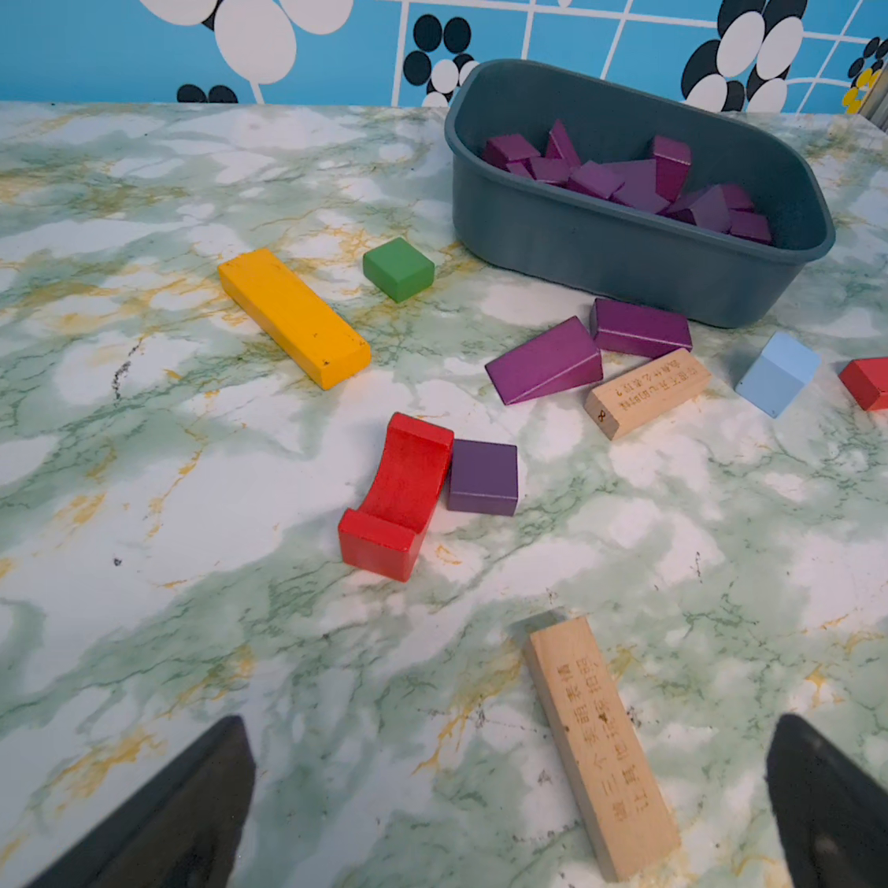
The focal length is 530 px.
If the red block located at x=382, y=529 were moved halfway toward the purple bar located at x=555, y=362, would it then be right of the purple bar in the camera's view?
no
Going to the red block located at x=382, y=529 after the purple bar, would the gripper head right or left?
left
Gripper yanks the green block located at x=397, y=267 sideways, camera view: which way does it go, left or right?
right
